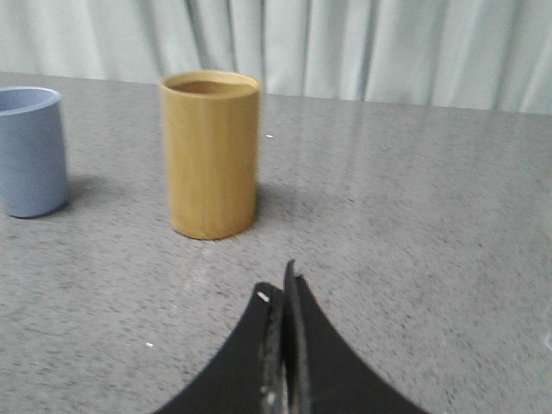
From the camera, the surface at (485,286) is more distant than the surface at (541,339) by 1.8 inches.
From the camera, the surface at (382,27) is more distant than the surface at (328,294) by 14.3 inches.
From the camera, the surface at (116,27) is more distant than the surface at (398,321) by 18.2 inches.
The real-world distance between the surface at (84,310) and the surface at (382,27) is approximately 23.6 inches.
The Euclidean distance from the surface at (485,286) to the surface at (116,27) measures 28.2 inches.
